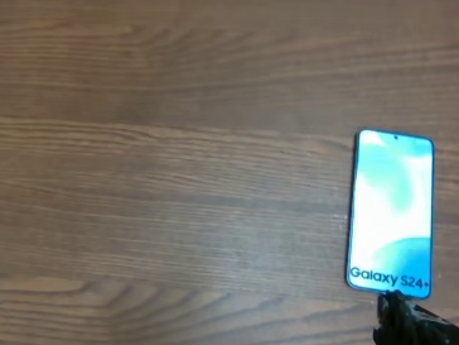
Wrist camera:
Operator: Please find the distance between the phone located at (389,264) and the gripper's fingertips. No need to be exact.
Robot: 34cm.
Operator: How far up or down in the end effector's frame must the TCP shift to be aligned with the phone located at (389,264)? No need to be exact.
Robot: Down 17cm.
